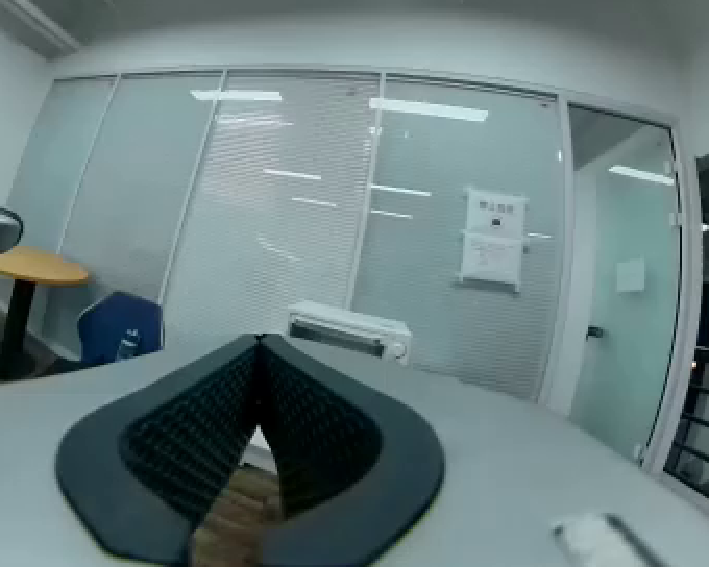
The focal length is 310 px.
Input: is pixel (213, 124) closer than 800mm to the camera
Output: Nope
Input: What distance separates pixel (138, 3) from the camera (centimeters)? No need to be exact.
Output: Approx. 165cm
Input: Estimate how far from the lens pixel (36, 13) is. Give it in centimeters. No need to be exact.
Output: Approx. 102cm
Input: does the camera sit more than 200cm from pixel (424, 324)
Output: Nope
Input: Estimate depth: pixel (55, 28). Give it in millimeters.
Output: Approx. 1254mm
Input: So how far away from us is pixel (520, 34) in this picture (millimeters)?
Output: Approx. 1541mm
